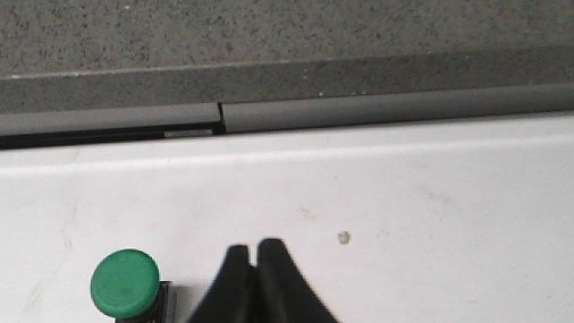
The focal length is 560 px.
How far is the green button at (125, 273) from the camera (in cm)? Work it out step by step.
Physical size ≈ 3.7 cm
Edges: (125, 249), (125, 317)
Size in pixels = 317 − 249 = 68 px
Depth = focal length × physical size ÷ size in pixels = 560 × 3.7 ÷ 68 = 30.5 cm
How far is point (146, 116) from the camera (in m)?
0.44
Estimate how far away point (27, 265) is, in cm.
40.1
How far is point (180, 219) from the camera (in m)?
0.41
